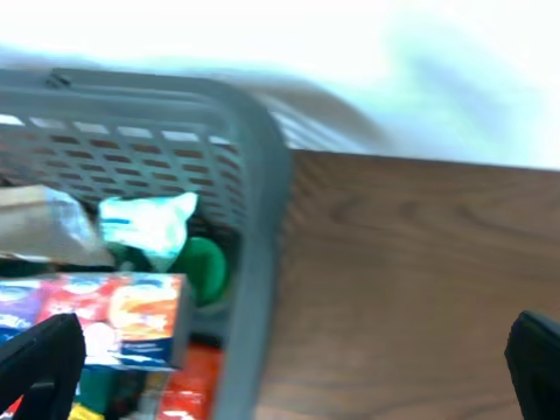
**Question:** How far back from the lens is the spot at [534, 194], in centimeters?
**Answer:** I'd say 49.0 centimeters.

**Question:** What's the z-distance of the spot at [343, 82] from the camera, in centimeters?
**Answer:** I'd say 40.8 centimeters.

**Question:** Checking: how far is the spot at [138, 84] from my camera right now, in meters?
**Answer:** About 0.268 meters.

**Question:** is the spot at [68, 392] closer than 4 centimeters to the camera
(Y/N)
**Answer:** N.

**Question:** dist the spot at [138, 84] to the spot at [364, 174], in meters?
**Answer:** The distance is about 0.339 meters.

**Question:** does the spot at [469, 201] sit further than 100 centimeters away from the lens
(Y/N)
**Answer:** N.

